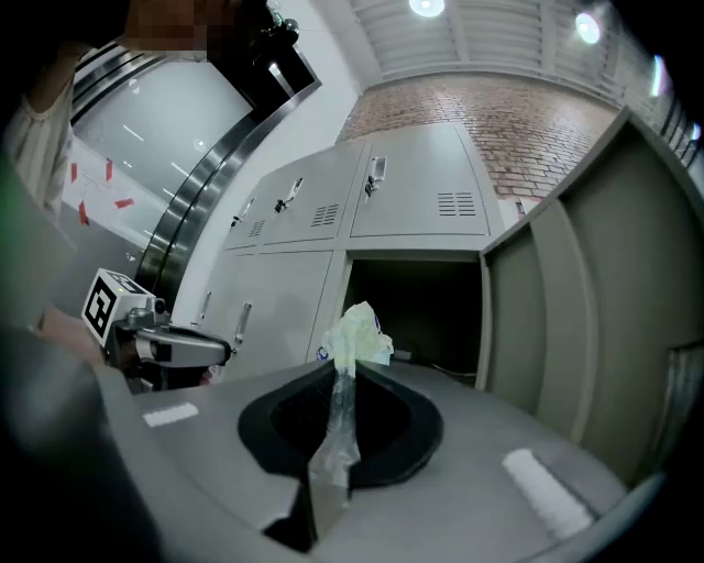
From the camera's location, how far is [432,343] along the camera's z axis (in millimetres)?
447

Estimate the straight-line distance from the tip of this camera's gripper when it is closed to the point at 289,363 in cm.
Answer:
24.1

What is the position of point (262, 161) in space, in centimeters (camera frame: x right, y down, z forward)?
(-48.9, -64.5, 73.2)

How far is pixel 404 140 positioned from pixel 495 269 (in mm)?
448

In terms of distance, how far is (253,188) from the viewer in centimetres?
69.7

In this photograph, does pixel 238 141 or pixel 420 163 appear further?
pixel 238 141

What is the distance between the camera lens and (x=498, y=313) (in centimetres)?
18.3

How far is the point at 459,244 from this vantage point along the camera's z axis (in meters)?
0.25

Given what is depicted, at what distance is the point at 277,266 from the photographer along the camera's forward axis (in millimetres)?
396

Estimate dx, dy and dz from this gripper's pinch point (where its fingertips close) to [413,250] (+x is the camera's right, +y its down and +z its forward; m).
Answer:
(0.114, -0.103, 0.172)

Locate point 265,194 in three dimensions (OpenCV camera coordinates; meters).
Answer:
(-0.355, -0.350, 0.598)

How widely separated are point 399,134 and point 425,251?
433 mm

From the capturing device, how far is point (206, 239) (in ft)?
1.80

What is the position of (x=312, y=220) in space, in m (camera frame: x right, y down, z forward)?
(-0.099, -0.149, 0.406)

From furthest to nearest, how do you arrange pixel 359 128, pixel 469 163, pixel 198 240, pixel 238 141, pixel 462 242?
pixel 359 128
pixel 238 141
pixel 198 240
pixel 469 163
pixel 462 242

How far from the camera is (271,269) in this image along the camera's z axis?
402mm

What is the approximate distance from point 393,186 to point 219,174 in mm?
744

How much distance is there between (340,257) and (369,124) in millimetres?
1783

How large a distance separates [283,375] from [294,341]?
0.25 metres

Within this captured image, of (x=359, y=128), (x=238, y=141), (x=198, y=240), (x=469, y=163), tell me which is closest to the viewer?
(x=469, y=163)

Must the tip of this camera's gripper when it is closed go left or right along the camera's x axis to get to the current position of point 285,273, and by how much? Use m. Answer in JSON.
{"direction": "left", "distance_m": 0.150}

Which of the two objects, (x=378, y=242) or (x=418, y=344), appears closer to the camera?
(x=378, y=242)

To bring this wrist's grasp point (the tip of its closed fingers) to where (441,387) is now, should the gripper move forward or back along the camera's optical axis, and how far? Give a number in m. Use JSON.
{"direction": "back", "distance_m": 0.046}

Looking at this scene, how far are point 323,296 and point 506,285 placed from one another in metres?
0.30

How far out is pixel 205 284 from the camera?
1.818ft

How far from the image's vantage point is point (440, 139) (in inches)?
13.64

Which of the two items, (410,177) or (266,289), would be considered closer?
(410,177)
